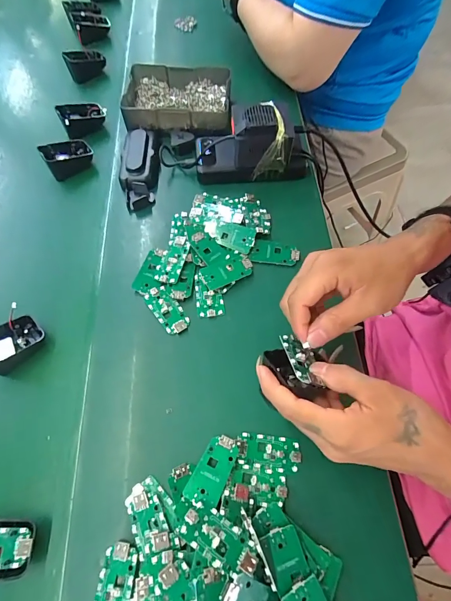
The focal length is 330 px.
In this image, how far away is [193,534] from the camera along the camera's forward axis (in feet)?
0.832

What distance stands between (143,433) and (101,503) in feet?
0.227

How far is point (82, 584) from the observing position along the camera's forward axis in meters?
0.262

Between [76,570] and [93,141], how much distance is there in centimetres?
58.0

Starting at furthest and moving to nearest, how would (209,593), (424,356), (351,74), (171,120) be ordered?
(351,74)
(171,120)
(424,356)
(209,593)

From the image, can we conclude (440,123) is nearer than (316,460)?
No

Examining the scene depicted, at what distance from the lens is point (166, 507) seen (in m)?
0.288

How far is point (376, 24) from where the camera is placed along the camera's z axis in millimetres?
550

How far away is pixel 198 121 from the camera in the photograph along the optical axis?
1.654 feet

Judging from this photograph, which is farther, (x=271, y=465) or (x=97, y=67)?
(x=97, y=67)

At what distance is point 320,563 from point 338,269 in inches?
9.56

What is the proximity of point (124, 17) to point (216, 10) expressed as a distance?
0.739ft

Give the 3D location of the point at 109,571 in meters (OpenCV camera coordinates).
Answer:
(-0.098, 0.231, 0.265)

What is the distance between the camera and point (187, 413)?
1.088 ft

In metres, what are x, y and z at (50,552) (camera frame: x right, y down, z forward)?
(-0.159, 0.230, 0.284)

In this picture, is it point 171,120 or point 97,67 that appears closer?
point 171,120

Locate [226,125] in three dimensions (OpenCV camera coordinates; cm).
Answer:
(0.0, -26.0, 50.9)

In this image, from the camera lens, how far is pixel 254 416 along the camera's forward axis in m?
0.333

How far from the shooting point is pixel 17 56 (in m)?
0.672

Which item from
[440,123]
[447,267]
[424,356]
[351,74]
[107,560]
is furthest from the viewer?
[440,123]

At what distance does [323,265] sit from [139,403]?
225mm

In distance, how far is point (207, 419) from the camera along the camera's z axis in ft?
1.083

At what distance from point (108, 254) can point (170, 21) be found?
1.911 feet
